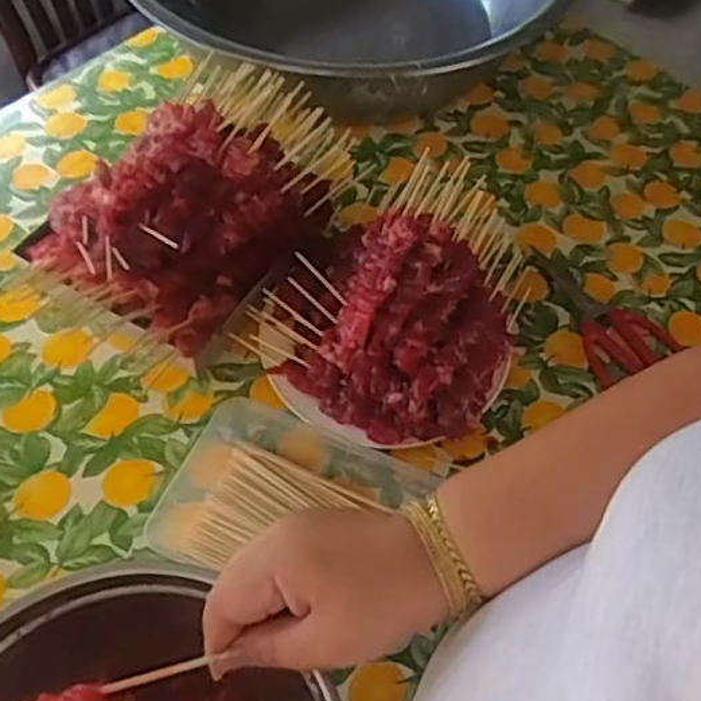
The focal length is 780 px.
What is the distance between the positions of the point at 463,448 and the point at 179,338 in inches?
11.43

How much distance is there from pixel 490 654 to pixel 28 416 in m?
0.556

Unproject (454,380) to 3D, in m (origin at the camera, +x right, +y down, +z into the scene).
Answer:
(0.098, 0.027, 0.731)

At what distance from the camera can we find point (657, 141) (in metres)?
1.033

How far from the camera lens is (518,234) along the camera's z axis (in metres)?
0.908

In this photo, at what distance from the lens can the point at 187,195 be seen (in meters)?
0.754

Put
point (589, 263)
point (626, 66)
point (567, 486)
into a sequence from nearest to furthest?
point (567, 486)
point (589, 263)
point (626, 66)

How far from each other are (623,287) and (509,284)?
141 millimetres

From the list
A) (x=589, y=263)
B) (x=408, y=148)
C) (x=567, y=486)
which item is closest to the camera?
(x=567, y=486)

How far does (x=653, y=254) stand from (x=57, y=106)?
78.0cm

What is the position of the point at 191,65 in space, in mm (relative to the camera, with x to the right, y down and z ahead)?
(-219, -397, 1077)

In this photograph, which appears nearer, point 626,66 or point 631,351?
point 631,351

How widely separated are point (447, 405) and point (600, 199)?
0.405m

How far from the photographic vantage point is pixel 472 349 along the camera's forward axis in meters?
0.745

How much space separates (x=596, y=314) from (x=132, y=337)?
0.493 meters

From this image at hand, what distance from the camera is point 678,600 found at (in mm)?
235

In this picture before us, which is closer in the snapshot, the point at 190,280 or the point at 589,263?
the point at 190,280

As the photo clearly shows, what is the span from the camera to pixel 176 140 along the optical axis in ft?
2.520

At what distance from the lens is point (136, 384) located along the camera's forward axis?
2.549 feet

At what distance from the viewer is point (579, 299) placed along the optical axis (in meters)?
0.859

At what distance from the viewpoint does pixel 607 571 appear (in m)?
0.269

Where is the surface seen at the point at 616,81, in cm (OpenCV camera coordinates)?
(39.5, -39.9, 110.9)
